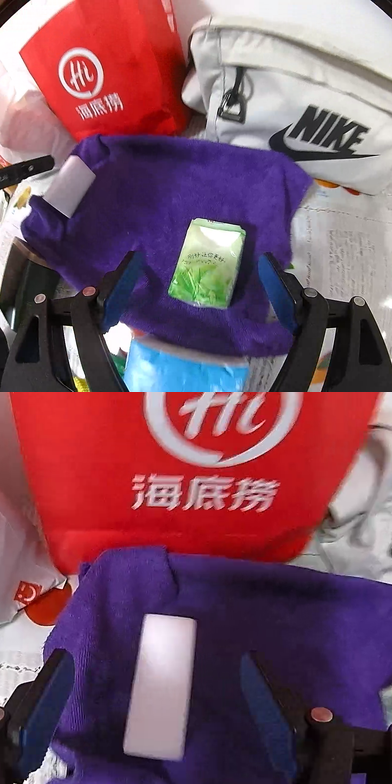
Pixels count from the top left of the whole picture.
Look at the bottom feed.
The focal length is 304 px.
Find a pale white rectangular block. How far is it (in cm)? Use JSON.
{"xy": [161, 688], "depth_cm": 15.5}
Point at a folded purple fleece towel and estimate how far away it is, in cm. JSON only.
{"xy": [301, 643], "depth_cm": 23.0}
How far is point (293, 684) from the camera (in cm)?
20.8
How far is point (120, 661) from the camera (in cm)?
19.9
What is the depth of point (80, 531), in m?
0.215
